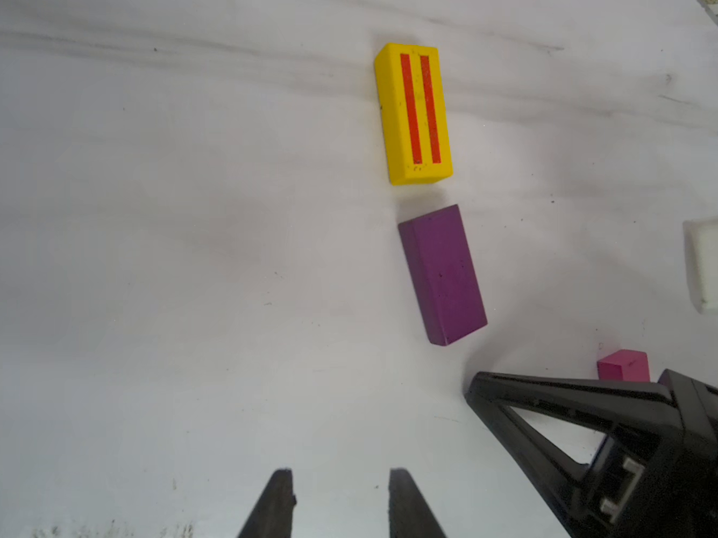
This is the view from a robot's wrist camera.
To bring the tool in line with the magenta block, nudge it right.
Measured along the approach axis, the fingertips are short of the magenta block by 0.116m.
